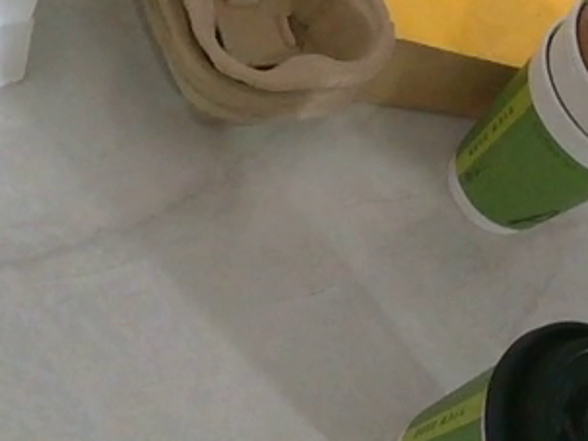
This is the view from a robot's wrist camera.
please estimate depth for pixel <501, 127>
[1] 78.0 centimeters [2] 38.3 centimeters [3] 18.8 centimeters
[2]
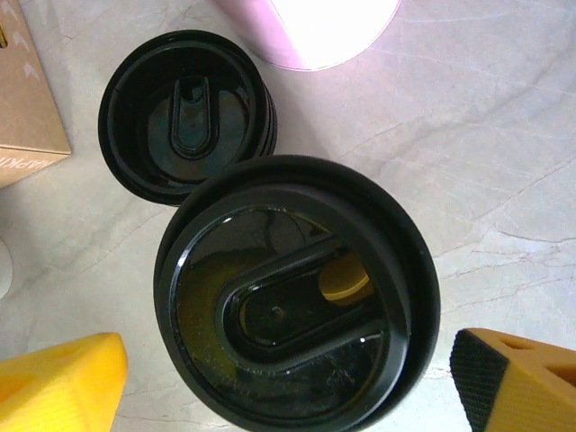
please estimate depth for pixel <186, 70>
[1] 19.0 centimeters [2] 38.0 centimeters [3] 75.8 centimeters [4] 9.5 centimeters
[1]
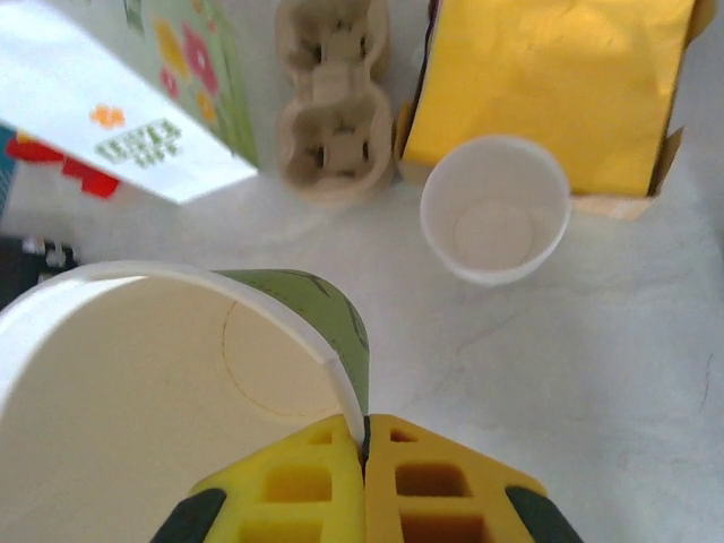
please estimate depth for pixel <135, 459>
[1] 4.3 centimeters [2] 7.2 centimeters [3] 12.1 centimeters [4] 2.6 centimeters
[3]
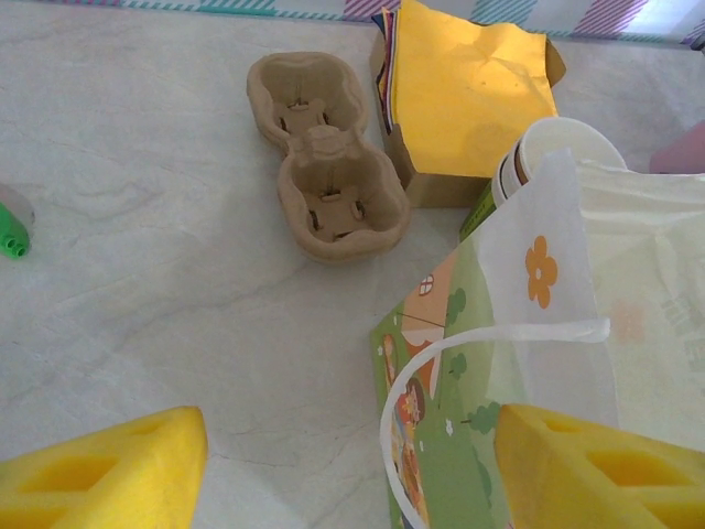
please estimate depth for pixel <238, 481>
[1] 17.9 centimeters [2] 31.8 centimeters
[2]
